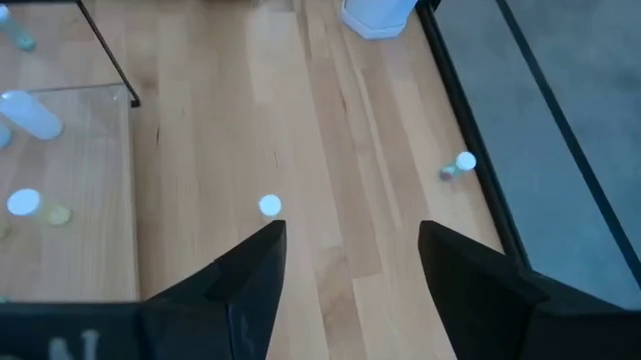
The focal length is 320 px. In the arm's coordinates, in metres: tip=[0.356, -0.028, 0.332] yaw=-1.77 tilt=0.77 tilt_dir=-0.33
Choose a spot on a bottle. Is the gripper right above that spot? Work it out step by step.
Bottle: at (23, 109)
Spot straight below the gripper: (292, 292)
Offset right in the picture ≈ -0.308 m
Offset up in the picture ≈ 0.177 m
Picture right, in the arm's axes = (cos(yaw), sin(yaw)) = (cos(-1.77), sin(-1.77)) = (-0.198, -0.980)
Picture up, in the arm's axes = (-sin(yaw), cos(yaw)) = (0.980, -0.198)
Move = offset right · picture right + offset up · picture up = -0.308 · (-0.198, -0.980) + 0.177 · (0.980, -0.198) = (0.234, 0.267) m
Target = tip + move = (0.356, -0.028) + (0.234, 0.267) = (0.590, 0.239) m
Distance to move = √(0.234² + 0.267²) = 0.355 m
Lined up (within 0.02 m)? 0.355 ≥ 0.02, so no
